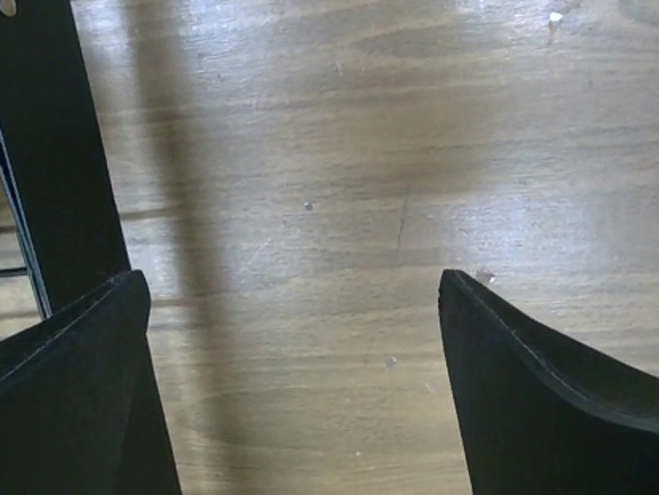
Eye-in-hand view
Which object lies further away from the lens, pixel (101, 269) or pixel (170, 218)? Pixel (170, 218).
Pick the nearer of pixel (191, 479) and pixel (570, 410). Pixel (570, 410).
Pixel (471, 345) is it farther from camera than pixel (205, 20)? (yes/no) No.
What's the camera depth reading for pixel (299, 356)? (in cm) ~24.5 cm.
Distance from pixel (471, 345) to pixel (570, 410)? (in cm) ~4.5 cm.
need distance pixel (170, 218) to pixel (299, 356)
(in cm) ~7.2 cm.
